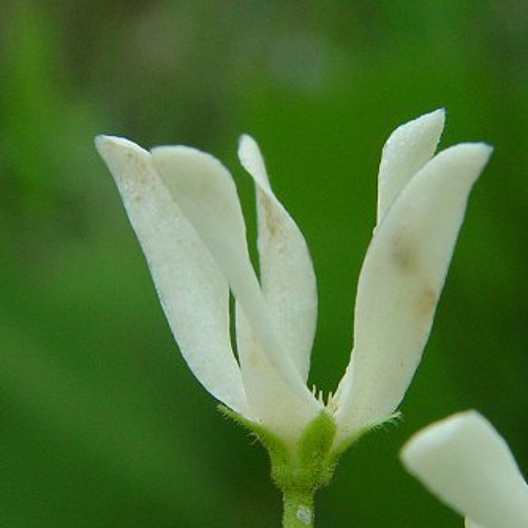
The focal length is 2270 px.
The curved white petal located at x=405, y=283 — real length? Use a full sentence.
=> In the real world, the longest dimension of the curved white petal located at x=405, y=283 is about 11 mm.
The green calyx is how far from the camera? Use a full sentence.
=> From the lens, the green calyx is about 84 mm away.
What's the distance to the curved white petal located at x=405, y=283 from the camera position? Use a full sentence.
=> The distance from the camera to the curved white petal located at x=405, y=283 comes out to 77 mm.
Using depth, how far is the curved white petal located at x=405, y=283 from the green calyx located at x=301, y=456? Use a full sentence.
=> The distance from the curved white petal located at x=405, y=283 to the green calyx located at x=301, y=456 is 10 mm.
